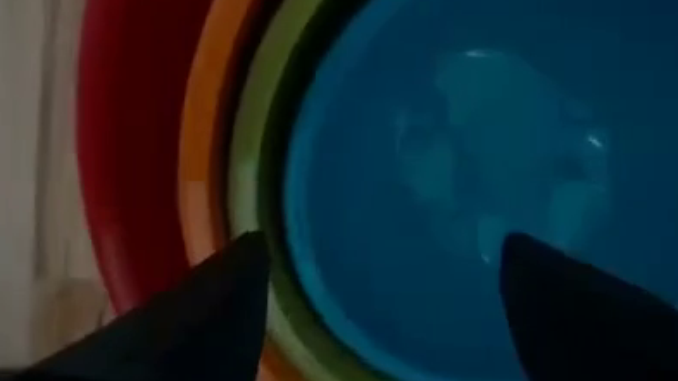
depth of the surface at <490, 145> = 18.7 cm
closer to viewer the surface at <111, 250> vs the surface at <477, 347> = The surface at <111, 250>
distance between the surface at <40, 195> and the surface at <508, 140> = 18.1 cm
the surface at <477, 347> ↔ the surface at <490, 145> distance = 6.6 cm
